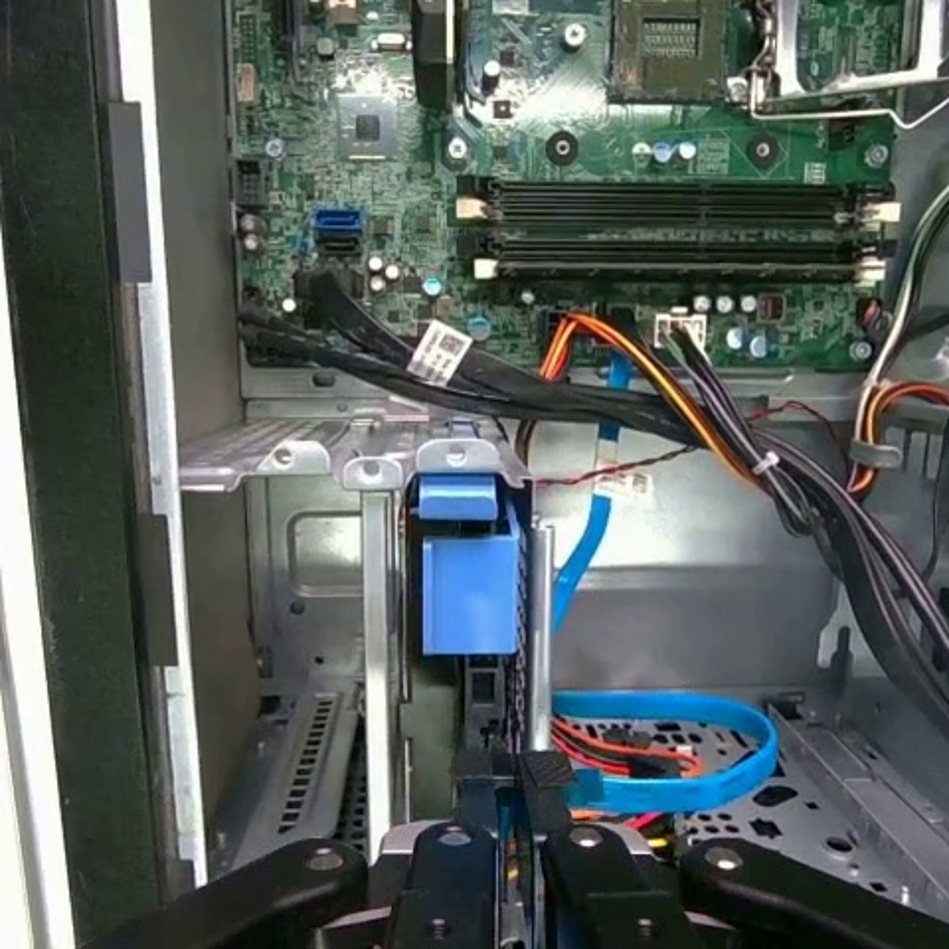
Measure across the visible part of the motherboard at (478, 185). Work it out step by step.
Real size ≈ 23.9 cm
Endpoints: (234, 185), (888, 185)
Size in pixels = 888 - 234 = 654 px
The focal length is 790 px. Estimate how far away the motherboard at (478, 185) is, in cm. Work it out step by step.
Depth = focal length × real size / size in pixels = 790 × 23.9 / 654 = 28.9 cm
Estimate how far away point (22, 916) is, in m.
0.359
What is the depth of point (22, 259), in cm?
14.0
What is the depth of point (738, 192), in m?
0.289
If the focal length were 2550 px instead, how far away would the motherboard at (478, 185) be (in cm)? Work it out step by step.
Depth = focal length × real size / size in pixels = 2550 × 23.9 / 654 = 93.2 cm
